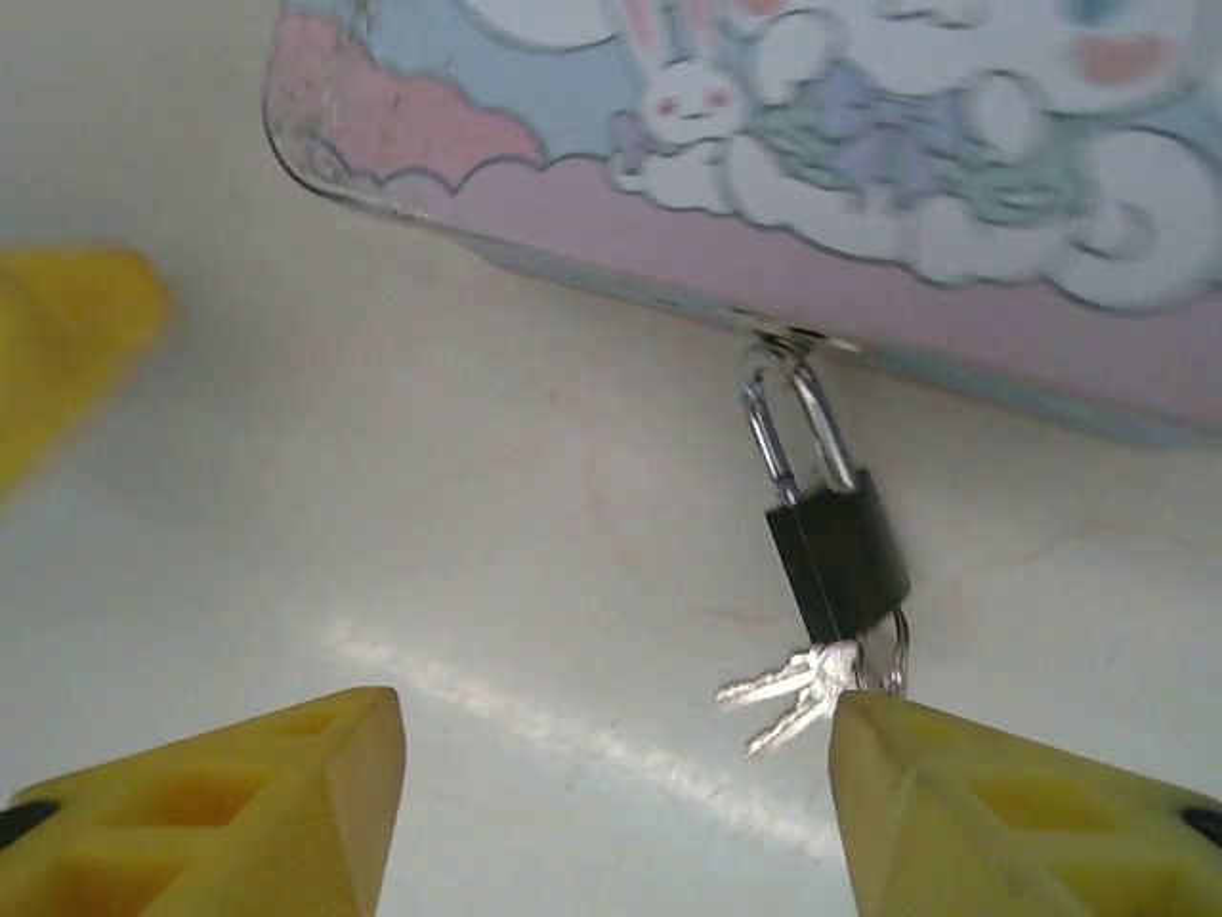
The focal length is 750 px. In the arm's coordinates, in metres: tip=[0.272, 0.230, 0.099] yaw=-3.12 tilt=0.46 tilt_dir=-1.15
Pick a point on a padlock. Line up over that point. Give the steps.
Padlock: pixel (835, 554)
Going straight down, the gripper lands at: (683, 588)
Error right in the picture ≈ 0.031 m
Error up in the picture ≈ 0.013 m
Picture right, in the arm's axes = (cos(yaw), sin(yaw)) = (cos(-3.12), sin(-3.12)) = (-1.000, -0.022)
Picture up, in the arm's axes = (-sin(yaw), cos(yaw)) = (0.022, -1.000)
Move = error right × picture right + error up × picture up = 0.031 × (-1.000, -0.022) + 0.013 × (0.022, -1.000) = (-0.031, -0.014) m
New position = tip + move = (0.272, 0.230) + (-0.031, -0.014) = (0.241, 0.216) m
Length of the move = √((-0.031)² + (-0.014)²) = 0.034 m
Already lined up (within 0.02 m)? 0.034 ≥ 0.02, so no
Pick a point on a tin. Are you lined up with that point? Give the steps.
Tin: pixel (917, 115)
Going straight down, the gripper lands at: (683, 588)
Error right in the picture ≈ 0.036 m
Error up in the picture ≈ 0.076 m
Picture right, in the arm's axes = (cos(yaw), sin(yaw)) = (cos(-3.12), sin(-3.12)) = (-1.000, -0.022)
Picture up, in the arm's axes = (-sin(yaw), cos(yaw)) = (0.022, -1.000)
Move = error right × picture right + error up × picture up = 0.036 × (-1.000, -0.022) + 0.076 × (0.022, -1.000) = (-0.034, -0.077) m
New position = tip + move = (0.272, 0.230) + (-0.034, -0.077) = (0.238, 0.153) m
Length of the move = √((-0.034)² + (-0.077)²) = 0.084 m
Lined up (within 0.02 m)? 0.084 ≥ 0.02, so no
